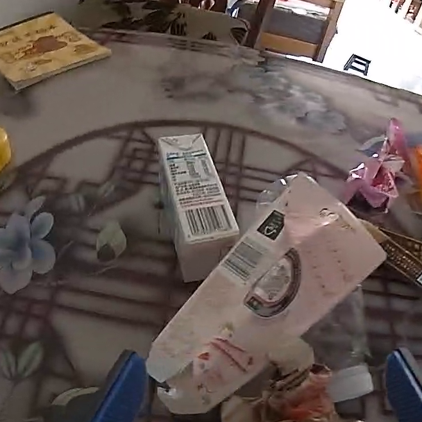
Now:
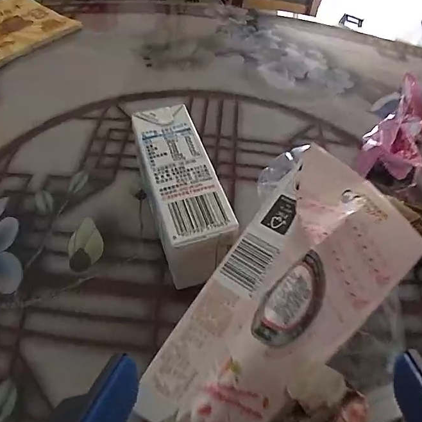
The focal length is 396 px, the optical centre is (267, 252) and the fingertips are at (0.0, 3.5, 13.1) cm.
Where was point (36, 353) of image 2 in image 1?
[63, 323]
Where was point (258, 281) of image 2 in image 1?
[251, 273]
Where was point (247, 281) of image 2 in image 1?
[242, 272]
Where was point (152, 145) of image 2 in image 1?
[174, 164]
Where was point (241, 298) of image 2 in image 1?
[236, 285]
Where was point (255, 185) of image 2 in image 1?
[254, 204]
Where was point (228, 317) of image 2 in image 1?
[225, 298]
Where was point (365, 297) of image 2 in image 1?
[333, 289]
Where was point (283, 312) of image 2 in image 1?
[268, 291]
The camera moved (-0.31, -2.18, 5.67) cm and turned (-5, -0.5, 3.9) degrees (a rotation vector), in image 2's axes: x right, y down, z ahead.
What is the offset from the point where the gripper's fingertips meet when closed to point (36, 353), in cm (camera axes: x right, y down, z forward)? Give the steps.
Match in image 1: (63, 323)
Lens distortion: too large to triangulate
Depth by eye ~ 19.9 cm
Right of the camera ~ -13.6 cm
Down from the camera ~ 6.0 cm
Offset = (right, down, depth) - fingertips = (-13.6, 6.0, 19.9) - (0.0, 3.5, 13.1) = (-13.6, 2.5, 6.8) cm
If I closed now, would that point be between the fingertips? no
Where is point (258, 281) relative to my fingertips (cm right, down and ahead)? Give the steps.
Match in image 1: (251, 273)
Lens distortion: small
Corrected for the turn = (251, 273) rotated by (5, 0.5, -3.9) degrees = (255, 239)
Parallax in y = 239 - 281 = -42 px
Pixels from centre = 239 - 252 = -13 px
Depth = (focal length * move down - pixels from centre * move ahead) / parallax = (396 * (-2.18) - (-13) * 5.67) / (-42) = (-863.28 - (-73.71)) / (-42) = -789.57 / (-42) = 18.8 cm
Right of the camera = (x - centre x) * depth / focal length = (258 - 267) * 18.8 / 396 = -0.4 cm
Down from the camera = (y - centre y) * depth / focal length = (281 - 252) * 18.8 / 396 = 1.4 cm
Offset = (right, down, depth) - fingertips = (-0.4, 1.4, 18.8) - (0.0, 3.5, 13.1) = (-0.4, -2.1, 5.7) cm
If I closed now, would that point be between the fingertips? no
